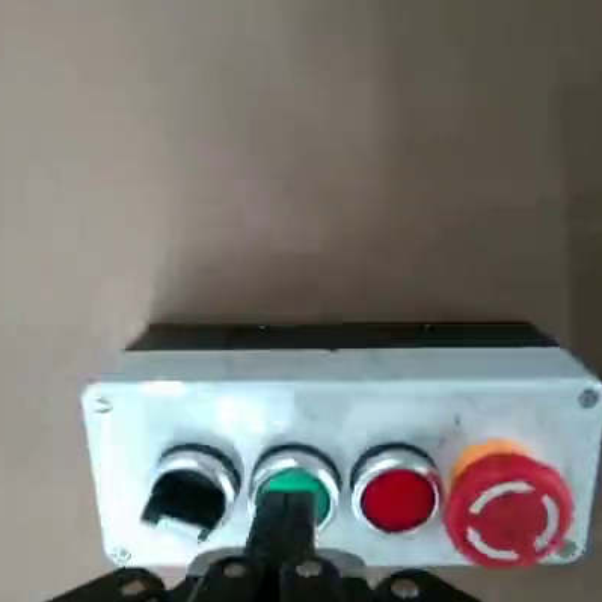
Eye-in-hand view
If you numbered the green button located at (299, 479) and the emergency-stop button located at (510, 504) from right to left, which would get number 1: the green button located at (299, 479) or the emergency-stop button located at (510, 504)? the emergency-stop button
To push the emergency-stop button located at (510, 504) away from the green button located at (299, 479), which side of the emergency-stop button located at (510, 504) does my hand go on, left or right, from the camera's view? left
